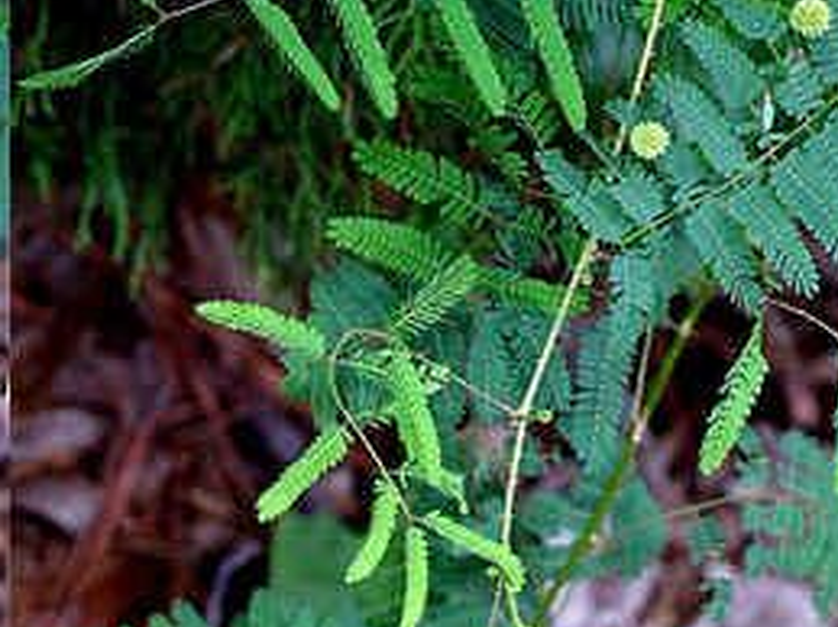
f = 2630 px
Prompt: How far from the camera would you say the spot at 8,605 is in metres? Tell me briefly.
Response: Roughly 0.812 m from the viewpoint.

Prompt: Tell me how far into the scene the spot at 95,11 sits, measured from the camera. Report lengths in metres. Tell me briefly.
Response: The camera is 0.648 m from the spot at 95,11.

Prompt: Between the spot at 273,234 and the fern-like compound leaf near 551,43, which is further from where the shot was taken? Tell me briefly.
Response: My answer is the spot at 273,234.

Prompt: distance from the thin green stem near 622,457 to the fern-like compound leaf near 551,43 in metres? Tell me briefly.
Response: My estimate is 0.104 m.

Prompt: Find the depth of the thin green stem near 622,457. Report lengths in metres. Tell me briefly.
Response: That's 0.550 m.

